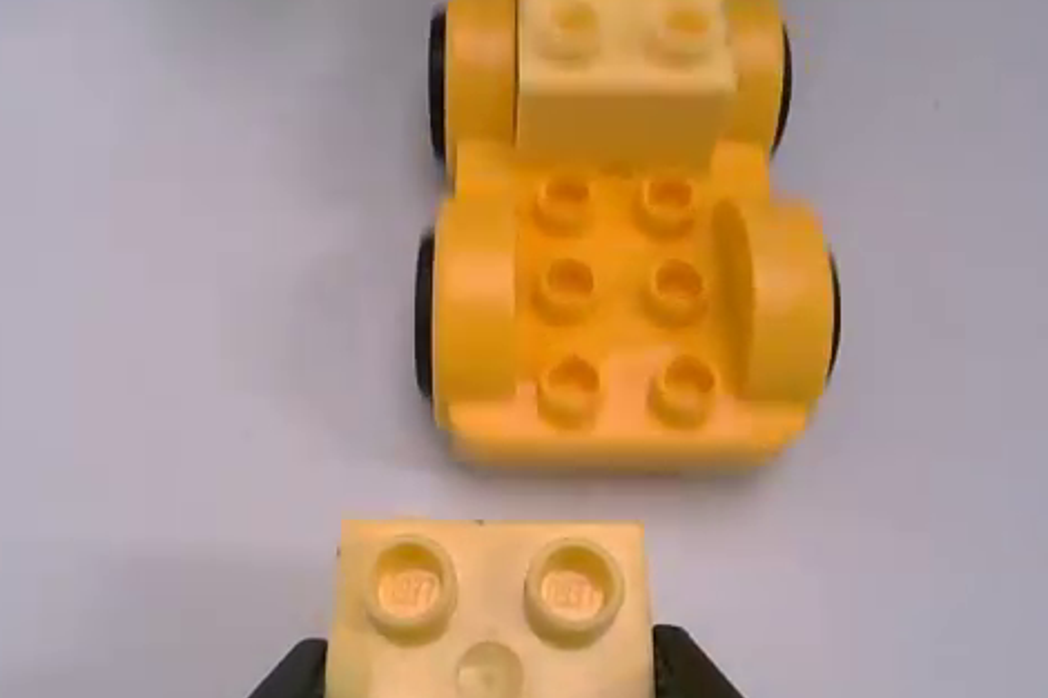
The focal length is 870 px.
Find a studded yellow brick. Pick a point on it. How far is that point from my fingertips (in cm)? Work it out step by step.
Where the fingertips would meet: pixel (489, 683), depth ≈ 9.5 cm
Studded yellow brick: pixel (627, 79), depth ≈ 12.7 cm
Forward = object depth − fingertip depth = 12.7 − 9.5 = 3.2 cm
Right of the fingertips ≈ 2.0 cm
Down from the fingertips ≈ -7.7 cm
Total distance = √(forward² + right² + down²) = √(3.2² + 2.0² + (-7.7)²) = 8.6 cm
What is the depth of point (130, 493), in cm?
13.9
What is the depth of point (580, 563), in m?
0.087
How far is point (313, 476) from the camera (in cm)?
14.0
